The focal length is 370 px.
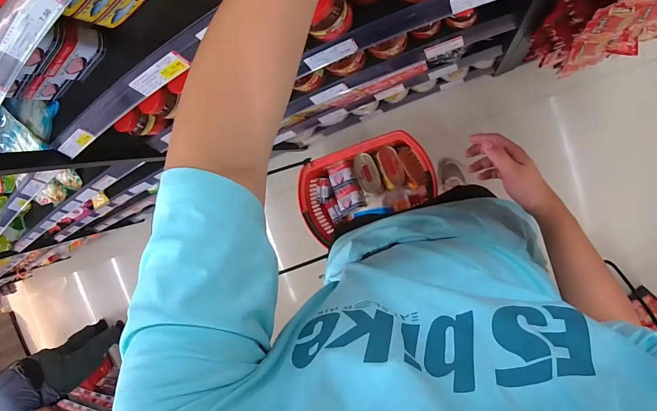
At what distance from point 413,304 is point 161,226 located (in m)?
0.227

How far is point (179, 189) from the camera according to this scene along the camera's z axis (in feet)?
0.844

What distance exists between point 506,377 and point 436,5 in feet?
1.789

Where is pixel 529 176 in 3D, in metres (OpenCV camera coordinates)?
(0.276, -0.036, 0.451)

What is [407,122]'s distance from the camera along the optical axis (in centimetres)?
148.6

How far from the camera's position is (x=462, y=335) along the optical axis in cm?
27.9

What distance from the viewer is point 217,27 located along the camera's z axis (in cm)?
24.6

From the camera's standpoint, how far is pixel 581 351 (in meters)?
0.226

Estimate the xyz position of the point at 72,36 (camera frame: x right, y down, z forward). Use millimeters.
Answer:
(-383, -226, 392)

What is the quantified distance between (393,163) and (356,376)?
1019 mm

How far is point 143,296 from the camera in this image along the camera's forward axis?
231 mm

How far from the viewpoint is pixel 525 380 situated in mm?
217

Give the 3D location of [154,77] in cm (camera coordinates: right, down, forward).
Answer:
(-24.1, -16.4, 43.6)

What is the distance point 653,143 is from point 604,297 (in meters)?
1.234

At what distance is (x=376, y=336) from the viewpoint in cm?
26.8

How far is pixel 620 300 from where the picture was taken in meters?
0.360
